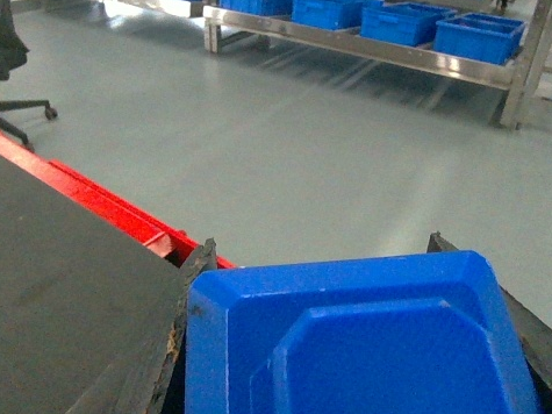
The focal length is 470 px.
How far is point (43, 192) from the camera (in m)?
0.55
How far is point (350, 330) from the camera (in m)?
0.06
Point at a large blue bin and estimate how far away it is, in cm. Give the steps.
Pixel: (406, 337)
Opposite edges: (188, 338), (517, 338)
Span in the image = 517 − 188 = 329 px
Physical span ≈ 4.6 cm
Depth = focal length × physical span / span in the image = 470 × 4.6 / 329 = 6.6 cm
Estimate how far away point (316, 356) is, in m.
0.06
